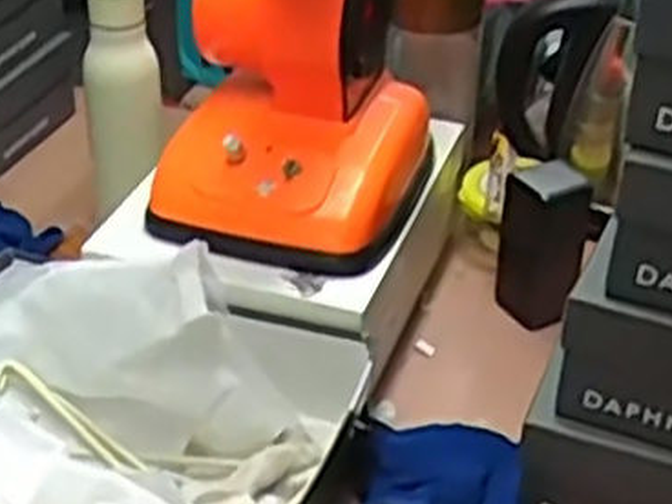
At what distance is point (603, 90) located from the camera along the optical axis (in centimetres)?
109.5

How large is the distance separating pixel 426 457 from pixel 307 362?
10.7cm

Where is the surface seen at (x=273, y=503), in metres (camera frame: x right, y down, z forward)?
(-0.043, 0.172, 0.819)

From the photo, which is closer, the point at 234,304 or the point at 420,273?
the point at 234,304

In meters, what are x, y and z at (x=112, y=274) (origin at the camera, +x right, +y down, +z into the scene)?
(-0.151, 0.015, 0.801)

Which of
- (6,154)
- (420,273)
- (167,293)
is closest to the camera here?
(167,293)

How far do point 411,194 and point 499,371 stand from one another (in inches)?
6.70

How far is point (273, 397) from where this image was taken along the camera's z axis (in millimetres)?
844

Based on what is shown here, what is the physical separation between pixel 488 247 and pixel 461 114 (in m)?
0.120

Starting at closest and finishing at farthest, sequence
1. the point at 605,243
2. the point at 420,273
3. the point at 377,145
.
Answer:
1. the point at 605,243
2. the point at 377,145
3. the point at 420,273

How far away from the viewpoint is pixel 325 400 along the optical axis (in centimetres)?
87.6

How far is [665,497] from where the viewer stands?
0.769m

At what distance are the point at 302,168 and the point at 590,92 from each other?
358 millimetres

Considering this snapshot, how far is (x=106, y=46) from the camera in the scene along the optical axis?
992mm

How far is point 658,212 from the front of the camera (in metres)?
0.682

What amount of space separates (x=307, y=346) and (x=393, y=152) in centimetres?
17.3

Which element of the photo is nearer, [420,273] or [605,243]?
[605,243]

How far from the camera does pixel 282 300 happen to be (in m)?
0.843

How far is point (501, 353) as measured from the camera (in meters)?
1.013

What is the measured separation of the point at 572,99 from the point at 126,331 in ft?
1.643

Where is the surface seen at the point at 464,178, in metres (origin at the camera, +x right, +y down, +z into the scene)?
(0.115, -0.067, 1.091)

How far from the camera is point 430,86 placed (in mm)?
1052

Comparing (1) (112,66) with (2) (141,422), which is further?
(1) (112,66)
